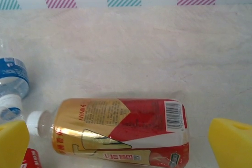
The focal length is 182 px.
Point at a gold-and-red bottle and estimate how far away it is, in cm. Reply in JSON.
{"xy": [121, 131], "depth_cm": 17.6}
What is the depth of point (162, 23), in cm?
38.9
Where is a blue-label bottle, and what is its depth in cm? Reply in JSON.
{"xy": [4, 79], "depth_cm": 25.8}
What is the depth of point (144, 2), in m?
0.455
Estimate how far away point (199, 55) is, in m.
0.316
